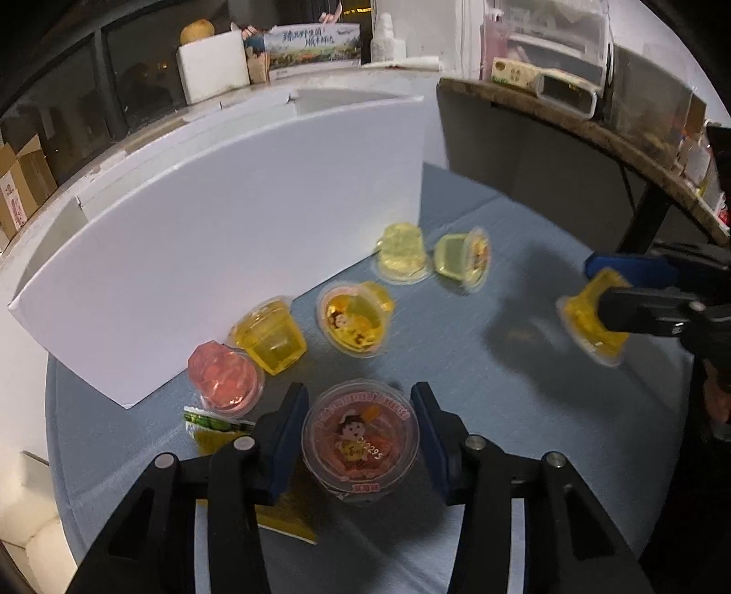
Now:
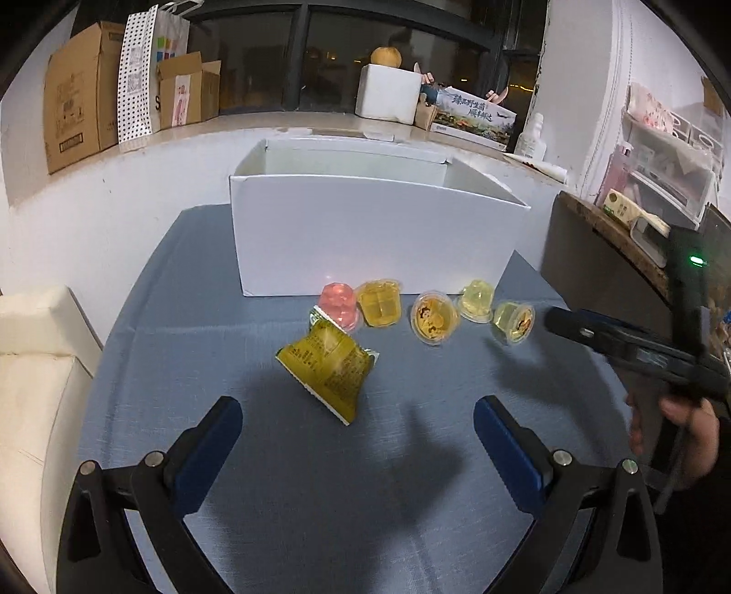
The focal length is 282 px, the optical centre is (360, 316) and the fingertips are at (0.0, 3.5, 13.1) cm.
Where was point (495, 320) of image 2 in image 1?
[437, 266]
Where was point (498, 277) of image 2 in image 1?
[416, 204]
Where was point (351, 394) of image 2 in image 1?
[290, 511]
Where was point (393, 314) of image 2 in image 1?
[296, 342]
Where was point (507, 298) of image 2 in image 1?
[439, 225]
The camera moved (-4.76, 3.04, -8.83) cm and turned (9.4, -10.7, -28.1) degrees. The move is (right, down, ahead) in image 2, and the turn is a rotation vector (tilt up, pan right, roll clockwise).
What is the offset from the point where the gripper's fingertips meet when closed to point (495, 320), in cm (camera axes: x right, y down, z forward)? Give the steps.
Same point in image 1: (437, 266)
Lens distortion: small
Without the rotation = (437, 266) rotated by (-9.4, 10.7, 28.1) degrees = (499, 367)
Parallax in y = 367 - 320 = 47 px
Pixels from centre = 367 - 316 = 51 px
Depth = (focal length * move down - pixels from centre * move ahead) / parallax = (282 * 3.04 - 51 * (-8.83)) / 47 = (857.28 - (-450.33)) / 47 = 1307.61 / 47 = 27.8 cm
Right of the camera ~ 14.4 cm
Down from the camera ~ 0.4 cm
Offset = (right, down, depth) - fingertips = (14.4, 0.4, 27.8) - (0.0, 3.5, 13.1) = (14.4, -3.1, 14.7) cm
Between the fingers? no
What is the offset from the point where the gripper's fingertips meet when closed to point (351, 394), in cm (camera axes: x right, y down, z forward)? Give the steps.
Same point in image 1: (290, 511)
Lens distortion: too large to triangulate
Depth by eye ~ 18.9 cm
Right of the camera ~ -0.6 cm
Down from the camera ~ 5.4 cm
Offset = (right, down, depth) - fingertips = (-0.6, 5.4, 18.9) - (0.0, 3.5, 13.1) = (-0.6, 1.9, 5.8) cm
Between the fingers? no
